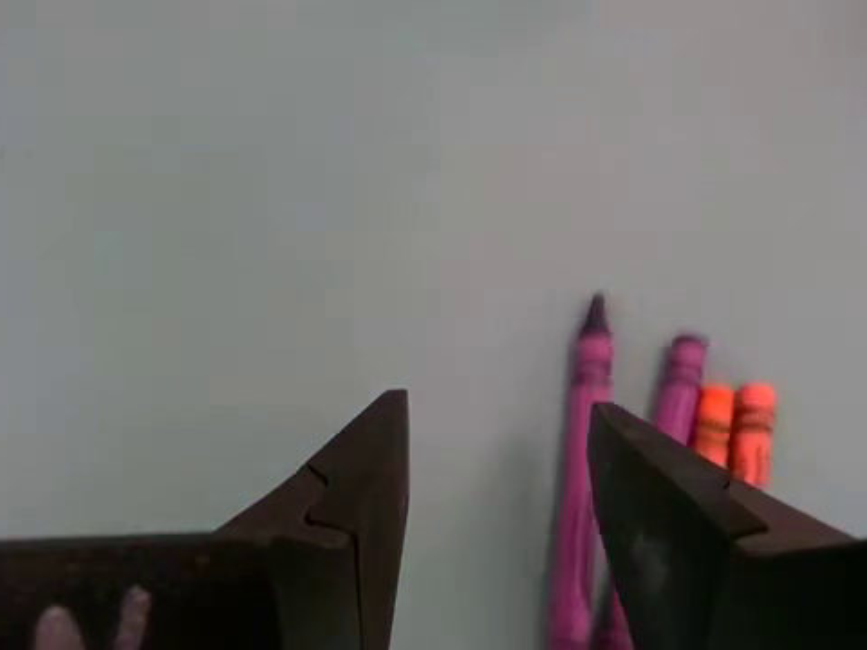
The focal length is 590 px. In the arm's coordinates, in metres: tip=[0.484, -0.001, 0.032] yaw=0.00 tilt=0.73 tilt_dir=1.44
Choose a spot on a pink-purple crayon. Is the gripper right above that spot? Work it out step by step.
Pink-purple crayon: pixel (591, 389)
Going straight down, the gripper lands at: (475, 453)
Error right in the image: about 0.027 m
Error up in the image: about 0.015 m
Image right, in the arm's axes = (cos(yaw), sin(yaw)) = (cos(0.00), sin(0.00)) = (1.000, 0.000)
Image up, in the arm's axes = (-sin(yaw), cos(yaw)) = (0.000, 1.000)
Move = error right * image right + error up * image up = 0.027 * (1.000, 0.000) + 0.015 * (0.000, 1.000) = (0.027, 0.015) m
Target = tip + move = (0.484, -0.001) + (0.027, 0.015) = (0.511, 0.014) m
Distance to move = sqrt(0.027^2 + 0.015^2) = 0.031 m
Lined up (within 0.02 m)? 0.031 >= 0.02, so no
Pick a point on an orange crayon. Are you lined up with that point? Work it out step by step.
Orange crayon: pixel (752, 436)
Going straight down, the gripper lands at: (475, 453)
Error right in the image: about 0.067 m
Error up in the image: about 0.005 m
Image right, in the arm's axes = (cos(yaw), sin(yaw)) = (cos(0.00), sin(0.00)) = (1.000, 0.000)
Image up, in the arm's axes = (-sin(yaw), cos(yaw)) = (0.000, 1.000)
Move = error right * image right + error up * image up = 0.067 * (1.000, 0.000) + 0.005 * (0.000, 1.000) = (0.067, 0.005) m
Target = tip + move = (0.484, -0.001) + (0.067, 0.005) = (0.551, 0.004) m
Distance to move = sqrt(0.067^2 + 0.005^2) = 0.067 m
Lined up (within 0.02 m)? 0.067 >= 0.02, so no
